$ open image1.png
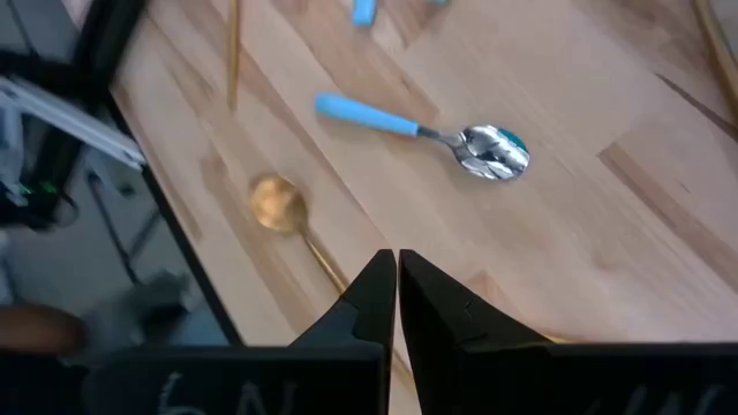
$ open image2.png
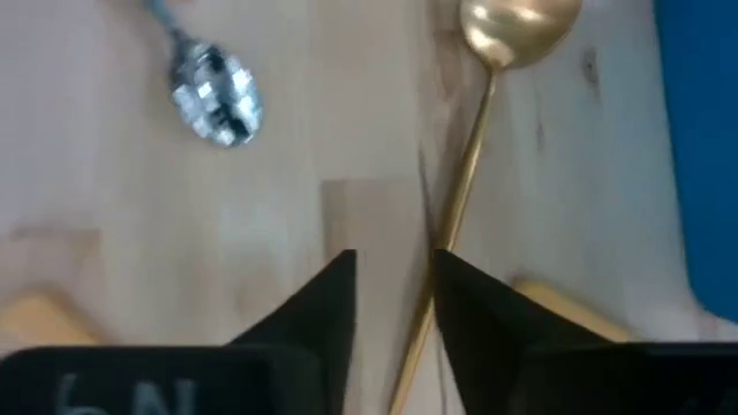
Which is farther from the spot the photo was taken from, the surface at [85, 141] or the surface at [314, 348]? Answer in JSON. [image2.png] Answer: {"answer": "surface at [85, 141]"}
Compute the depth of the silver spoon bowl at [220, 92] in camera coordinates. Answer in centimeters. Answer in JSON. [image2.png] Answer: {"answer_cm": 15.1}
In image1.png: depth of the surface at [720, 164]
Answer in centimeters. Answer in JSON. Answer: {"answer_cm": 17.0}
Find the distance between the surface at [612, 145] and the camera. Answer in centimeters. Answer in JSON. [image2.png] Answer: {"answer_cm": 17.0}
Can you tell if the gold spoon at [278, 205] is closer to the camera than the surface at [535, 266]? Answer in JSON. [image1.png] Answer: {"answer": false}
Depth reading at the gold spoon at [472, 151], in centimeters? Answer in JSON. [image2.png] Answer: {"answer_cm": 16.2}
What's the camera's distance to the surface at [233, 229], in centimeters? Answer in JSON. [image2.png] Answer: {"answer_cm": 15.3}
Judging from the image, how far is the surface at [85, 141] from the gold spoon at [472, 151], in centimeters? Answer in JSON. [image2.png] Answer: {"answer_cm": 15.9}
